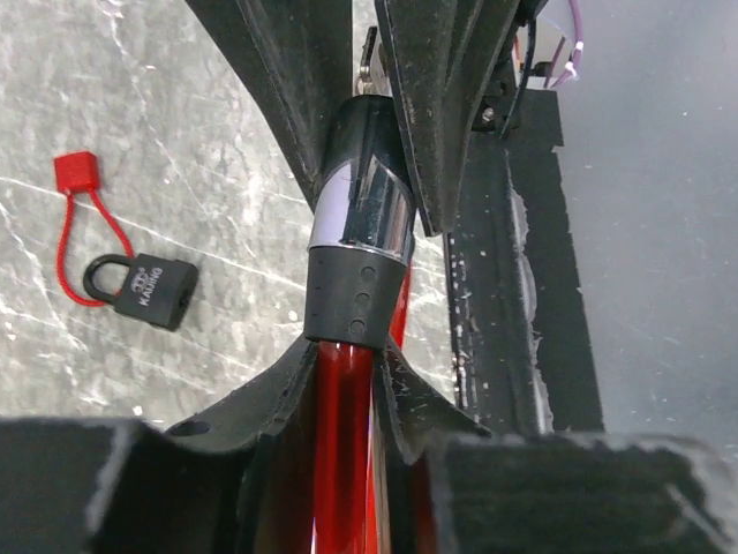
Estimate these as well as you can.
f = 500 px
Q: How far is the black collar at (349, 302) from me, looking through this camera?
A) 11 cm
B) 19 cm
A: A
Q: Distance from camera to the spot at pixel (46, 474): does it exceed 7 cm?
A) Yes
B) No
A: B
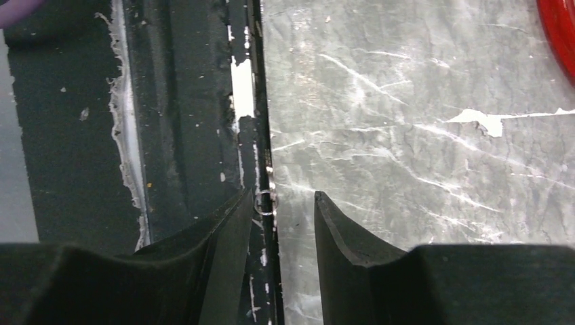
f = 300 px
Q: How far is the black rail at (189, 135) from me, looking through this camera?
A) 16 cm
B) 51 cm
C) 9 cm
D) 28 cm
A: A
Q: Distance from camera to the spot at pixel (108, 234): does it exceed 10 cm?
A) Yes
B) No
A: A
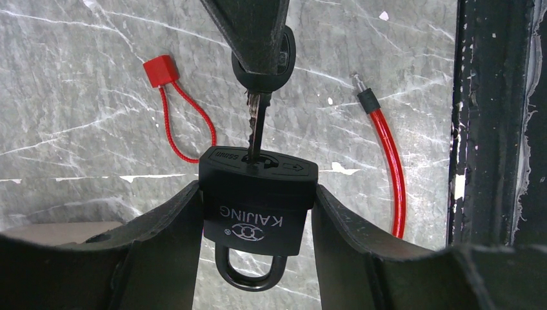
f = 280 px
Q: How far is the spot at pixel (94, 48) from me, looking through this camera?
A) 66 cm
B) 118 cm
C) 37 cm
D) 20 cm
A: C
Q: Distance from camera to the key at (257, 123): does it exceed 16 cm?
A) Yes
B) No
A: B
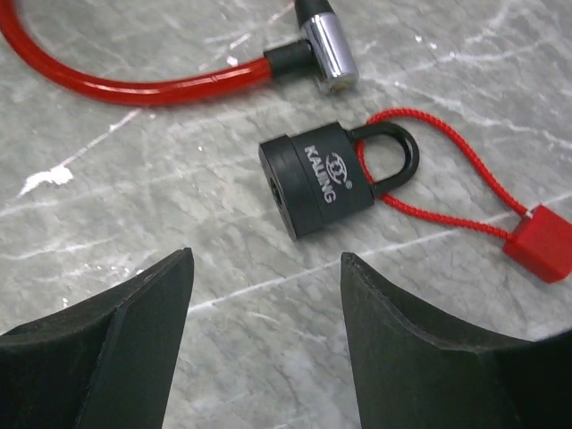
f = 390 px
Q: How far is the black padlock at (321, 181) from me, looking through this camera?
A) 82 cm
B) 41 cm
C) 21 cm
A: C
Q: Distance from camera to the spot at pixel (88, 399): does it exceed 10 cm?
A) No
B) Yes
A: A
